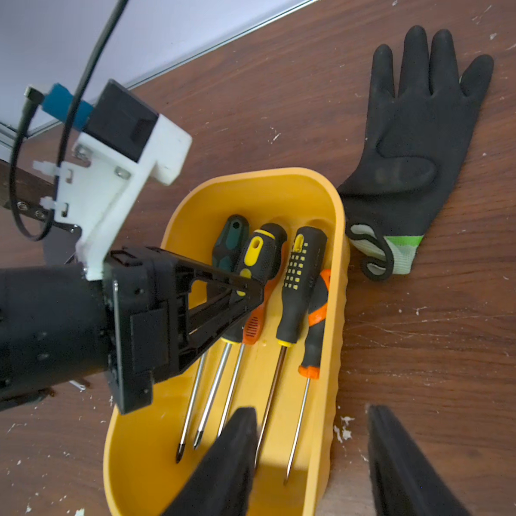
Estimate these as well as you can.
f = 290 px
Need to align with the storage box at [266, 188]: what's my horizontal and vertical correction, in mm?
34 millimeters left, then 29 millimeters up
How far must the end effector travel sideways and vertically to aim directly at the black glove at [413, 147], in mm?
93 millimeters right, then 57 millimeters up
Sighting down the gripper, is the screwdrivers at [297, 277] within 14 millimeters of that line? Write 1 for yes and 0 for no.
0
